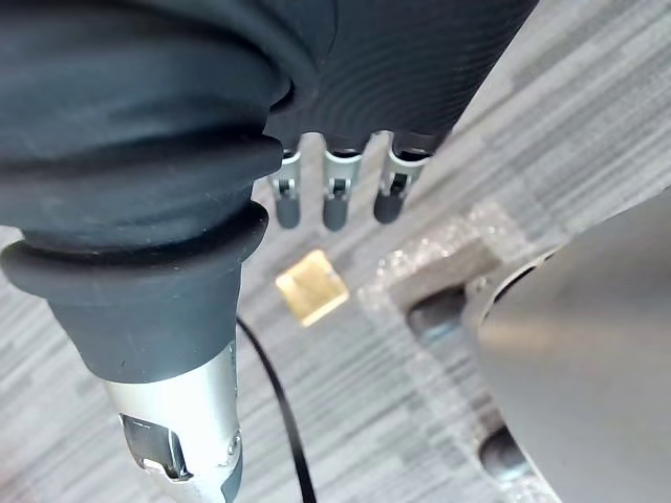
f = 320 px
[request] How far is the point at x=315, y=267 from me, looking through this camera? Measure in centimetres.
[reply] 64.3
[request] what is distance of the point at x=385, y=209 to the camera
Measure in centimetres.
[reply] 16.5
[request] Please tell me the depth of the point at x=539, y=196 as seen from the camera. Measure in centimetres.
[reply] 56.1
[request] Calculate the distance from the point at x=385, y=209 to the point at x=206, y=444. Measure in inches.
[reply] 5.1
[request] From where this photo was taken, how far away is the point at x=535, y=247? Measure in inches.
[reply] 21.9
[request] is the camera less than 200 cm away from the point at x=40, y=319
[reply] Yes.
